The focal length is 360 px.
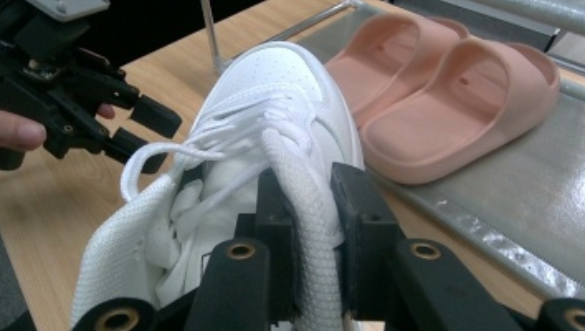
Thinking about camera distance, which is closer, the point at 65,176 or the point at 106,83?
the point at 106,83

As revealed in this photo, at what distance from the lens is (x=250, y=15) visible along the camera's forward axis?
575 millimetres

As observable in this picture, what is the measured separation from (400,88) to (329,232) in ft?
1.109

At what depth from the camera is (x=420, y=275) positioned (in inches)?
2.53

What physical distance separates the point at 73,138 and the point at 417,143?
0.279 m

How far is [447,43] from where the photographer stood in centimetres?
39.9

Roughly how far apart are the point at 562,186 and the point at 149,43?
120.5 cm

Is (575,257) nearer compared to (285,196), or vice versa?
(285,196)

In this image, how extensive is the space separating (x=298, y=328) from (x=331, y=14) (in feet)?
1.822

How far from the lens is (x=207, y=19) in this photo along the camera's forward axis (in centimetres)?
42.5

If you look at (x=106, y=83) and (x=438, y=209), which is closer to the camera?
(x=106, y=83)

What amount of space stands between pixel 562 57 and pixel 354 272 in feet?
6.207

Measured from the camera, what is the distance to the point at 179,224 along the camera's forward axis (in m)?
0.140

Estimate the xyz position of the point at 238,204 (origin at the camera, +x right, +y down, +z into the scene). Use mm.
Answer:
(-21, 15, 139)

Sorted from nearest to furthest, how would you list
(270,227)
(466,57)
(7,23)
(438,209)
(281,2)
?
(270,227)
(7,23)
(438,209)
(466,57)
(281,2)

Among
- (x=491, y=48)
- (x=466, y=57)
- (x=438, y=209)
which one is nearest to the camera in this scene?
(x=438, y=209)

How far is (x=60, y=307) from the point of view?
0.914 ft

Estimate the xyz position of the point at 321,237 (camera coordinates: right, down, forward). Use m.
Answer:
(0.007, 0.017, 0.084)

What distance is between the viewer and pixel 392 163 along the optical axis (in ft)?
1.062

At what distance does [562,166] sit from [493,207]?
0.092 m

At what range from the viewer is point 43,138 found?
235 mm

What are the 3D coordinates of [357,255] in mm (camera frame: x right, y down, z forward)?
(14, 19, 77)

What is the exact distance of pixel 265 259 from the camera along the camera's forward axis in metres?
0.068
